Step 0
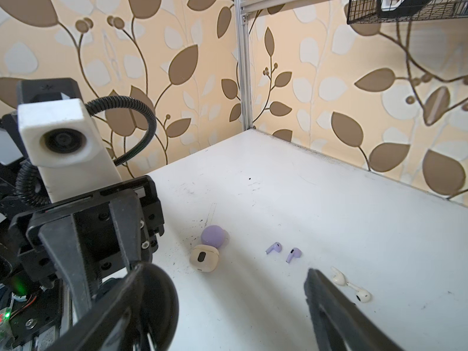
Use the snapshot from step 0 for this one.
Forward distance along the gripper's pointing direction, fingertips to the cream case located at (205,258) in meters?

0.194 m.

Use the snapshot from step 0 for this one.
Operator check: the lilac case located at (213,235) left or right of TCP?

Left.

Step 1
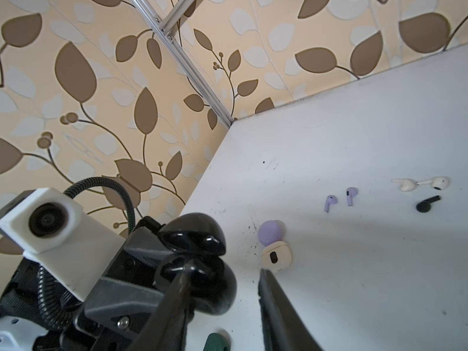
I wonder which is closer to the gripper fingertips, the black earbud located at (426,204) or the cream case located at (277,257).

The cream case.

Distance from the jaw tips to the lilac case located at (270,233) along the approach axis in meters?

0.230 m.

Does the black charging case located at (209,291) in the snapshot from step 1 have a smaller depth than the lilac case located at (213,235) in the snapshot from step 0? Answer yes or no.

Yes.

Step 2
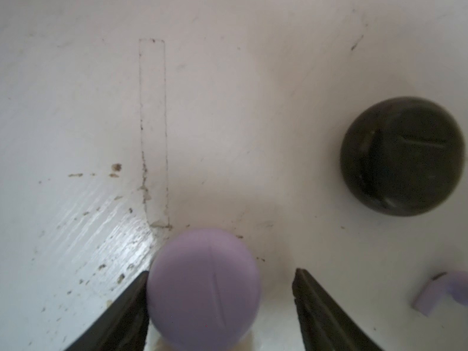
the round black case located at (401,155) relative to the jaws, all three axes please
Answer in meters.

Right by 0.075 m, then up by 0.055 m, then forward by 0.014 m.

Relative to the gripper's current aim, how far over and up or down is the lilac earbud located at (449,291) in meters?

Right by 0.116 m, then down by 0.011 m.

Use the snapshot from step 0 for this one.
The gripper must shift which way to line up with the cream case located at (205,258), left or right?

Left.

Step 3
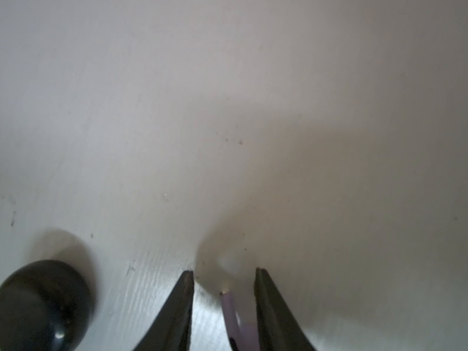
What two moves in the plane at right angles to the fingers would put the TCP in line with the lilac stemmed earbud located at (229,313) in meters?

Right by 0.004 m, then down by 0.018 m.

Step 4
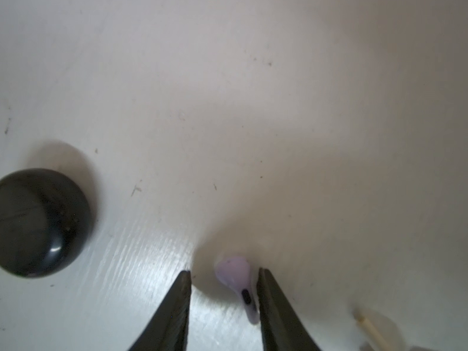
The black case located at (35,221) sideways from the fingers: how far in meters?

Left by 0.083 m.

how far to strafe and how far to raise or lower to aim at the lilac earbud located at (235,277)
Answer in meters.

Right by 0.007 m, then up by 0.001 m.

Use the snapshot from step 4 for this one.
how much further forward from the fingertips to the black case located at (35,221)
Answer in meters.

0.009 m.

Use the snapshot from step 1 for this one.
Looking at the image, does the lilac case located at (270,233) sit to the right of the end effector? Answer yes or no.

Yes.

